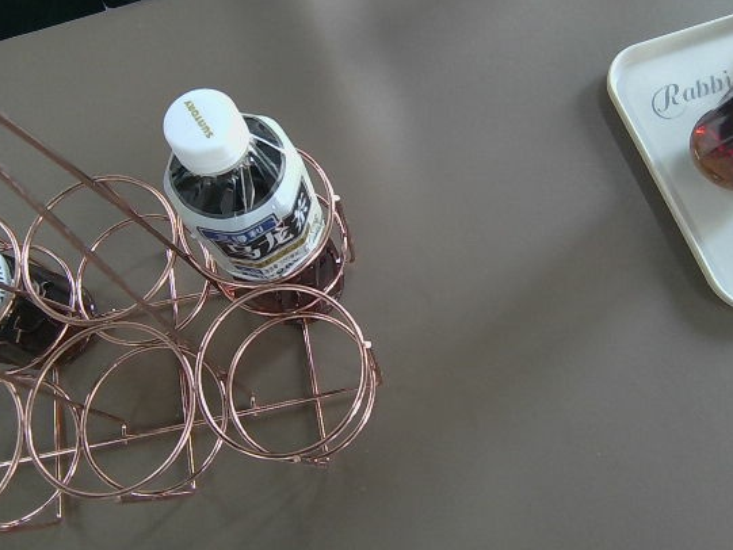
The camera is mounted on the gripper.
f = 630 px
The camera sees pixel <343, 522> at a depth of 40.1 centimetres.
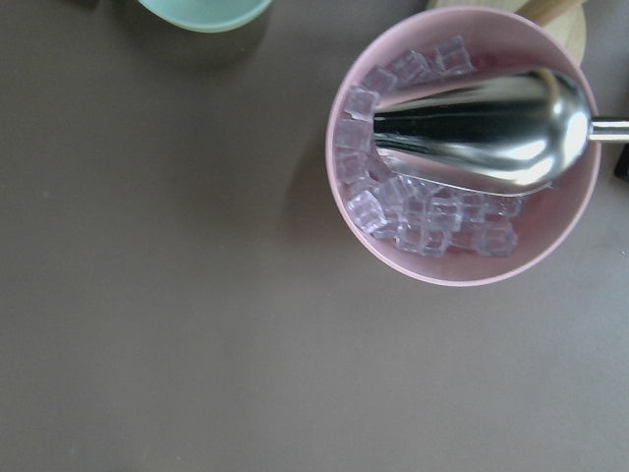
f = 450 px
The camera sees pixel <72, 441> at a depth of 40.9 centimetres.
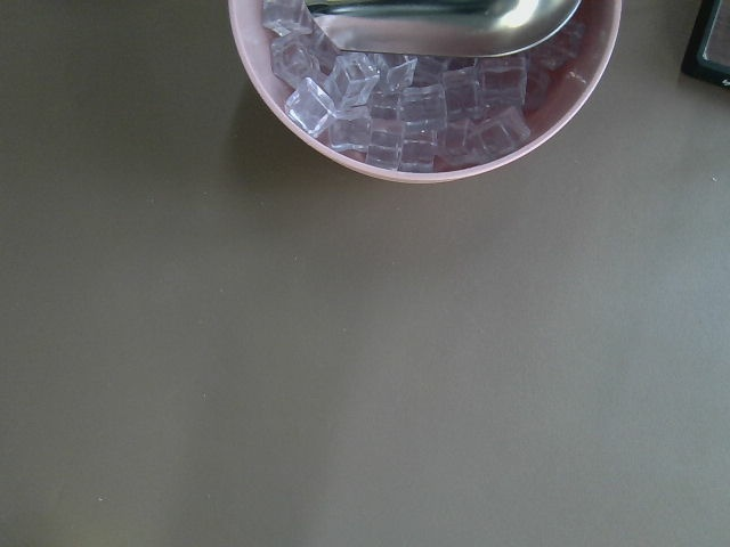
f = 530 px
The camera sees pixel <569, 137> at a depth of 36.0 centimetres.
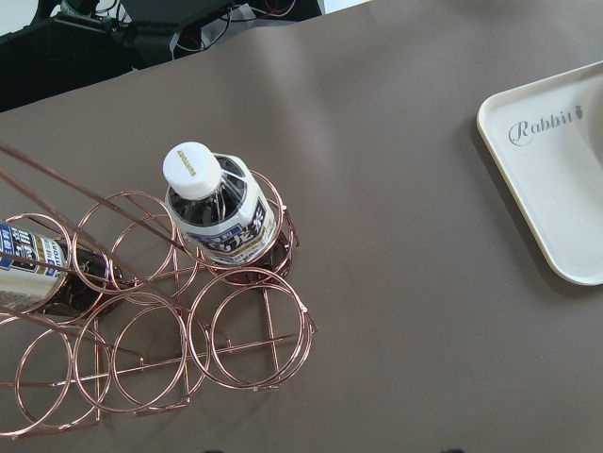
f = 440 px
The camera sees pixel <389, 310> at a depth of 42.7 centimetres.
